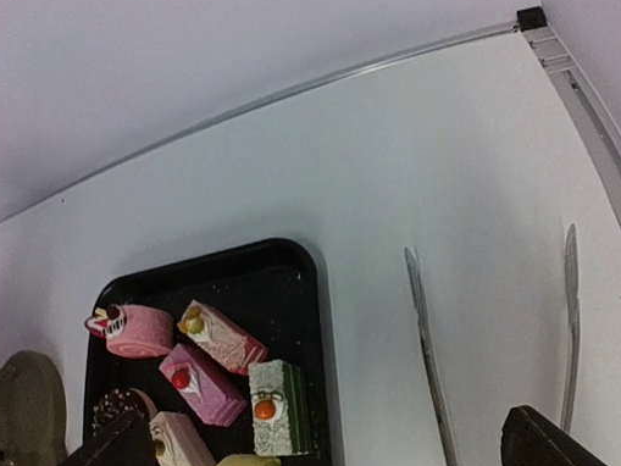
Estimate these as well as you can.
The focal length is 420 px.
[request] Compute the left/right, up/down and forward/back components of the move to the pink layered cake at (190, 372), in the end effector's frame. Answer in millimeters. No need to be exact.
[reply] left 100mm, down 134mm, forward 147mm
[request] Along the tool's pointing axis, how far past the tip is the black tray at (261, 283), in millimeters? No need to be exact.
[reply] about 225mm
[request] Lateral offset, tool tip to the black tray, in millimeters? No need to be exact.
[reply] left 54mm
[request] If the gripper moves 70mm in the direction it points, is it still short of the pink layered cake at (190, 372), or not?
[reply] yes
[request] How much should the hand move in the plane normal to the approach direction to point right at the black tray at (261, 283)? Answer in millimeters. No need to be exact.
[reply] left 54mm, down 106mm
